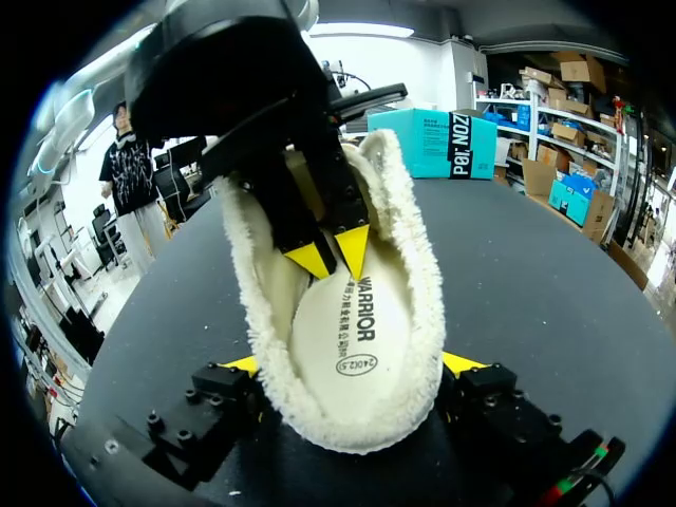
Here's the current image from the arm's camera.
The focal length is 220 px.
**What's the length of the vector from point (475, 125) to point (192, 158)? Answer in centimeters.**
Looks like 303.9 centimeters.

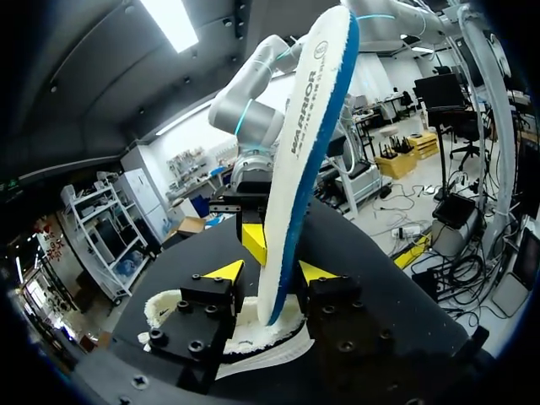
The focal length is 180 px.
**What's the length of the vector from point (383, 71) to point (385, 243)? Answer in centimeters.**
Looks like 605.8 centimeters.

